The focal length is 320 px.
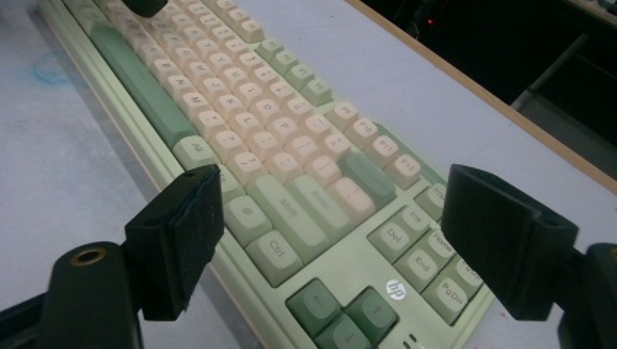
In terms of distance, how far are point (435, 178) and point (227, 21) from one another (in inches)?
8.23

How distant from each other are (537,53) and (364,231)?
1634 millimetres

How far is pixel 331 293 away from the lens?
0.14m

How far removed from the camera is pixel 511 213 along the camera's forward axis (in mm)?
73

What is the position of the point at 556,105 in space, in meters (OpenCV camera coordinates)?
(1.073, -0.297, 1.353)

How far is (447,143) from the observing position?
12.09 inches

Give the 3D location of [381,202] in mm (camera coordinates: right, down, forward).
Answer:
(43, 16, 182)

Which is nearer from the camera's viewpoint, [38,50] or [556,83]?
[38,50]

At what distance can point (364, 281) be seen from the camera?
0.15 metres

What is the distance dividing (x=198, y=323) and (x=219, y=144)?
0.09m

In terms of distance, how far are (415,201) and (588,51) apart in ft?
5.01

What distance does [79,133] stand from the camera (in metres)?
0.19

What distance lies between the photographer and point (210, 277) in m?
0.15

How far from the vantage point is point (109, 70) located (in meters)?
0.20

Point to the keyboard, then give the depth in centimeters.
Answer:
[291,181], 17.4 centimeters

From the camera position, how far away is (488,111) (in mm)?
382

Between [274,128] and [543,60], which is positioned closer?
[274,128]

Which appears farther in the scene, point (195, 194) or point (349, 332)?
point (349, 332)
